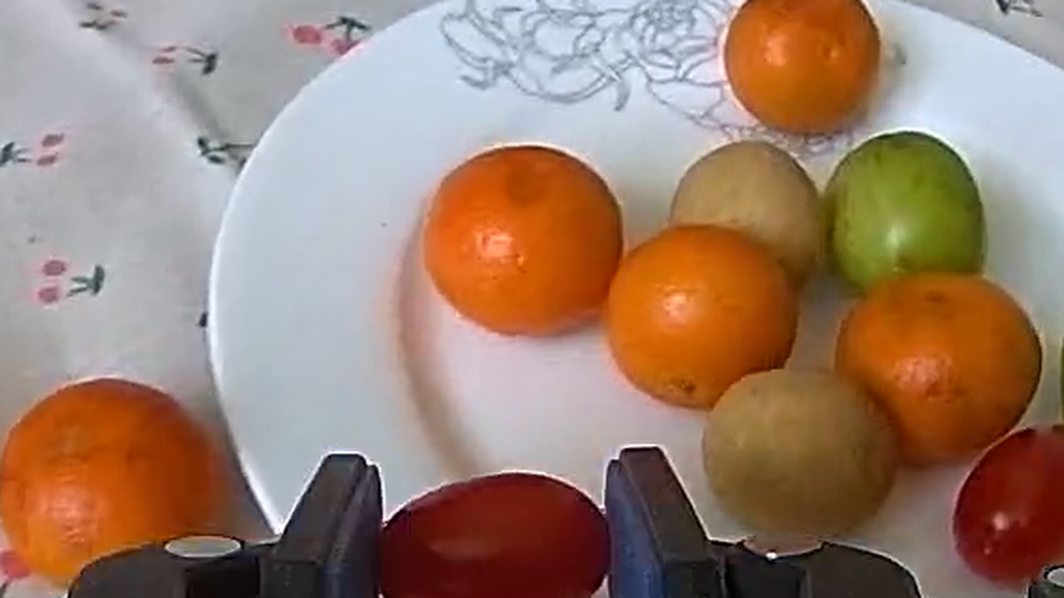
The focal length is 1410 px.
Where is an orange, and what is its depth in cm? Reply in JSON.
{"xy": [526, 229], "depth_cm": 21.4}
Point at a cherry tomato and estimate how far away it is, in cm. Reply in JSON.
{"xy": [485, 559], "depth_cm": 13.2}
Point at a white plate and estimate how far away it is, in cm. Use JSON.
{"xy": [338, 347], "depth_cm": 21.1}
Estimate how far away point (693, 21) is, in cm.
29.3
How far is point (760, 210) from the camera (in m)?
0.225
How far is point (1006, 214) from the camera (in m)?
0.266
